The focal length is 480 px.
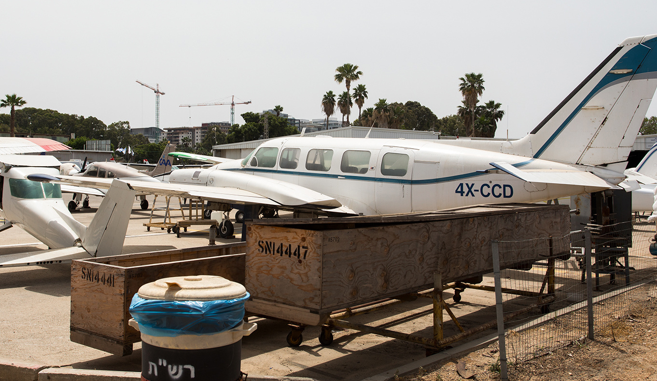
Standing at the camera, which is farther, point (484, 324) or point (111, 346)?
point (484, 324)

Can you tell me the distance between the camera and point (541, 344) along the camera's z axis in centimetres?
607

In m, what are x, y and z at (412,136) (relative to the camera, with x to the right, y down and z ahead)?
(6.73, -4.29, 38.91)

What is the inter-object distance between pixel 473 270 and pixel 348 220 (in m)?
2.24

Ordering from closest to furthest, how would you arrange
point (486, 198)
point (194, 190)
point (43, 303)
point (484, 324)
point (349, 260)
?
point (349, 260) < point (484, 324) < point (43, 303) < point (486, 198) < point (194, 190)

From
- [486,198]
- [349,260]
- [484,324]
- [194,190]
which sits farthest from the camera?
[194,190]

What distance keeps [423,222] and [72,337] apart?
14.5ft

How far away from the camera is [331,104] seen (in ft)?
240

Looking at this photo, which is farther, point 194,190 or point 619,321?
point 194,190

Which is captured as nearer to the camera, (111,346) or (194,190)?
(111,346)

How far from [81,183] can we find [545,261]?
35.0 ft

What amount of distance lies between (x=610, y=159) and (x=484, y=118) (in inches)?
2132

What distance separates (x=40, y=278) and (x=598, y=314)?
11.0 meters

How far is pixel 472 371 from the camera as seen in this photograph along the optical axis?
202 inches

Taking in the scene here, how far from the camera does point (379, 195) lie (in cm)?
1164

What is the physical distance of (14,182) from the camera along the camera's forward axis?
39.8 ft

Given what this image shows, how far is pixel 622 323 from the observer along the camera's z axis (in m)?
7.05

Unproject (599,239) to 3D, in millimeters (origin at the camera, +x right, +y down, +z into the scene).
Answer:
(5712, 1039, 10221)

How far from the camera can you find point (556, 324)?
6.83 m

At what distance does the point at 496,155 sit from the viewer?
34.2ft

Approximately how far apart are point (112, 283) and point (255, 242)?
1.68m

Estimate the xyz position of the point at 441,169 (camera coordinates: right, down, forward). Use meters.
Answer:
(2.47, -0.45, 10.58)

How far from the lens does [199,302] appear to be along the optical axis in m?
3.24
